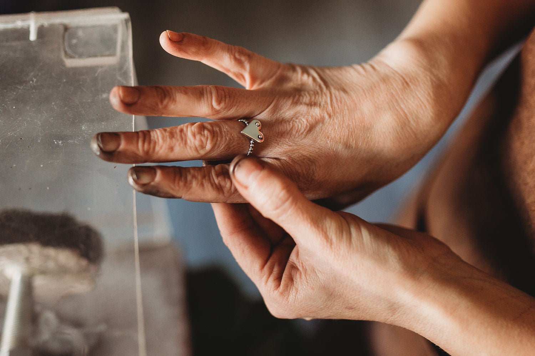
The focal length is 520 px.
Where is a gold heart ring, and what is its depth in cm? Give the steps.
Location: (252, 132)
Endpoints: (251, 120), (252, 152)
Span in the image = sqrt((252 - 251)**2 + (152 - 120)**2) = 32 px
Actual span ~ 1.7 cm
Distance = focal length * actual span / span in the image = 520 * 1.7 / 32 = 27.6 cm
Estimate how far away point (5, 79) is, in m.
0.27
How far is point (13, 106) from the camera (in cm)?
26.7
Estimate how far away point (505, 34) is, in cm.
33.9
